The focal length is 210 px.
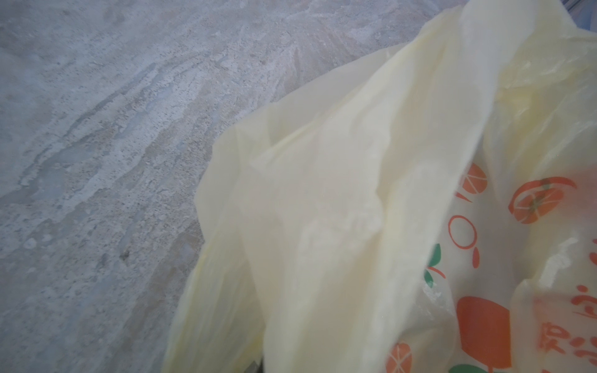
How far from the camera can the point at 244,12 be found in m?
0.255

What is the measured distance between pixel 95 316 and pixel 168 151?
4.22 inches

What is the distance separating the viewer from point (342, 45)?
273 millimetres

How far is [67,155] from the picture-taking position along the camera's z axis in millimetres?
147

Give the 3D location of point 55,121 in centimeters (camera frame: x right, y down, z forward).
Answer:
(-17.7, -4.8, 15.5)

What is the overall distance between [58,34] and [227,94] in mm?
152

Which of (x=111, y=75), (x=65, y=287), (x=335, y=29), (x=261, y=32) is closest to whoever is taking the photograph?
(x=65, y=287)

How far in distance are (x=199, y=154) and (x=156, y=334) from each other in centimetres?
11.6

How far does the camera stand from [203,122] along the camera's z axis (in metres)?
0.182

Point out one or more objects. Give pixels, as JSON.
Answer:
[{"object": "bag film", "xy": [355, 193]}]

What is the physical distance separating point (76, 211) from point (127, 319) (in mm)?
74

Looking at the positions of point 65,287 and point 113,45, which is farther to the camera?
point 113,45

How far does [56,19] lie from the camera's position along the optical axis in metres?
0.191

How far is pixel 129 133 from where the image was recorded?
163mm

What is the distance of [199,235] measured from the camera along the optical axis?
14.6cm

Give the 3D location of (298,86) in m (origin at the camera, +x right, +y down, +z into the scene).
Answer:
(0.005, -0.104, 0.226)

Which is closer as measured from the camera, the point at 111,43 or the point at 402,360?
the point at 402,360

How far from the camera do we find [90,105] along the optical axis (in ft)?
0.544
